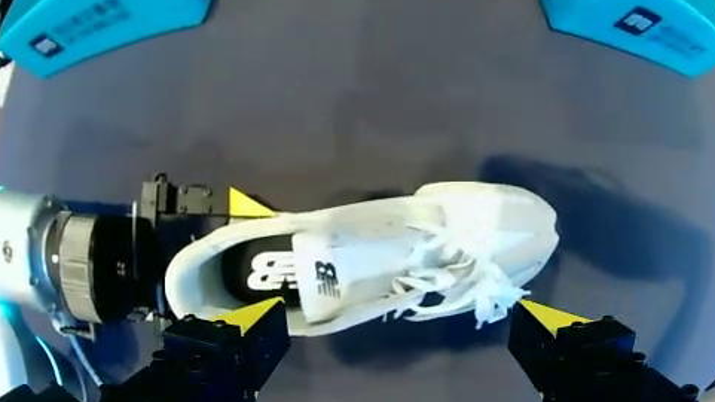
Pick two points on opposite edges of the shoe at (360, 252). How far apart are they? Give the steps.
Actual span ~ 7.4 cm
Edge pixels: (358, 202), (364, 320)
Span in the image = sqrt((364 - 358)**2 + (320 - 202)**2) = 118 px
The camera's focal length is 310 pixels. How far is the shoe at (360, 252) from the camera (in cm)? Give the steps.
Depth = focal length * actual span / span in the image = 310 * 7.4 / 118 = 19.4 cm
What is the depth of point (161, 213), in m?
0.177
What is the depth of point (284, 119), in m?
0.266
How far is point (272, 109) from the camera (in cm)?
26.5
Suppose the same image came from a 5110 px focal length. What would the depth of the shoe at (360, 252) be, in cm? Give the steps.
Depth = focal length * actual span / span in the image = 5110 * 7.4 / 118 = 320.5 cm
